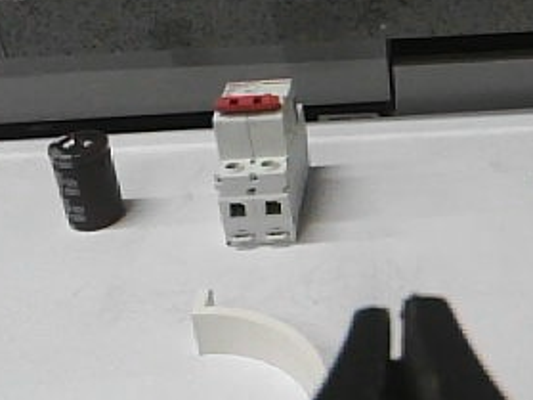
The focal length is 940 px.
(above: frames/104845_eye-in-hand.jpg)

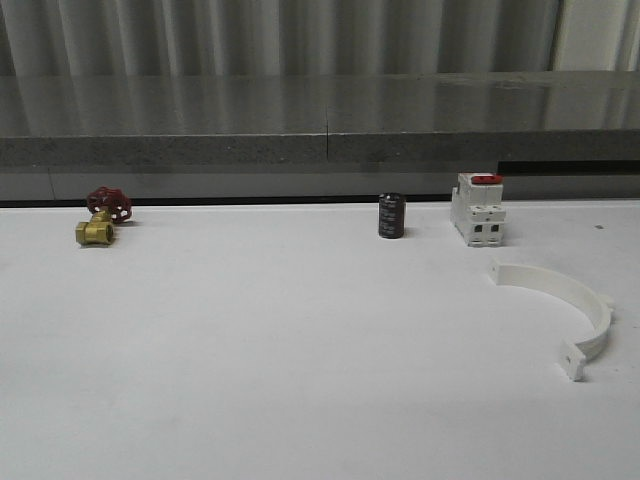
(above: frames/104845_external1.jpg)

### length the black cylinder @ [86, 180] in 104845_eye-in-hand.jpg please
roughly 5.3cm

